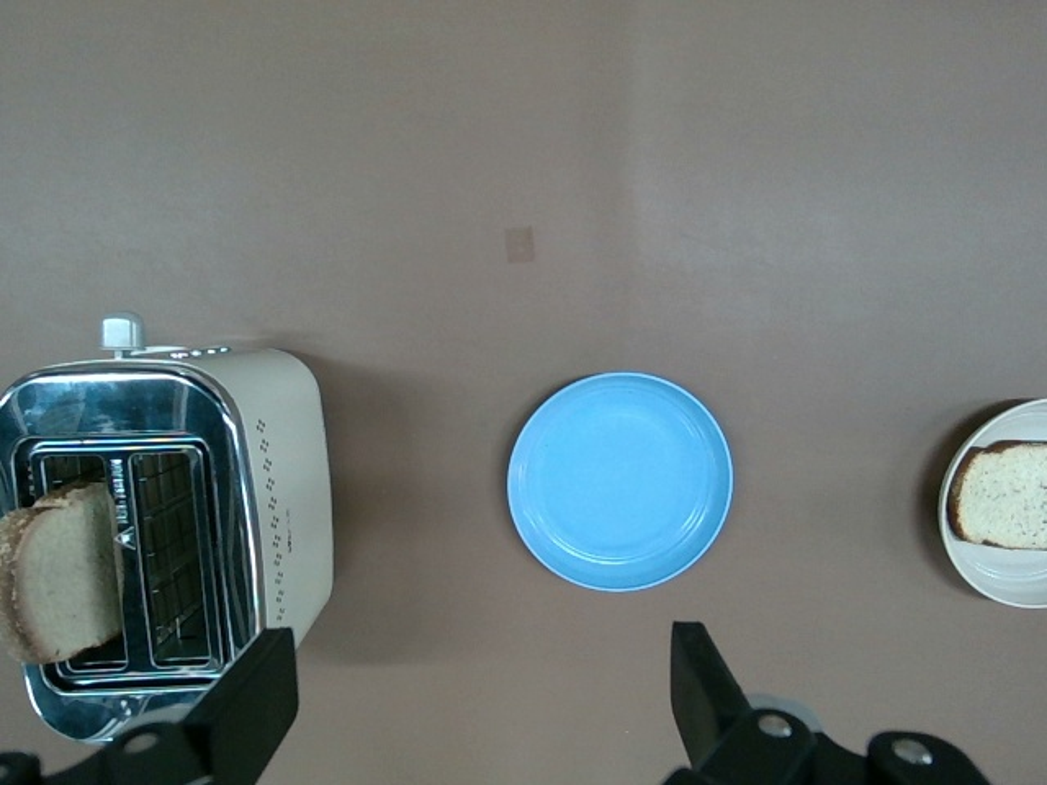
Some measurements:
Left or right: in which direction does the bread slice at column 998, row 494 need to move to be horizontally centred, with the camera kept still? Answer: Left.
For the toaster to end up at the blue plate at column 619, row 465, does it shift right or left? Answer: Right.
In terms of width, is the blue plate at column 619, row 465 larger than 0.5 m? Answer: No.
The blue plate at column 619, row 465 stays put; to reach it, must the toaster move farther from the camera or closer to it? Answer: Farther.
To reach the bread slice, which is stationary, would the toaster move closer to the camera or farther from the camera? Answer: Farther.
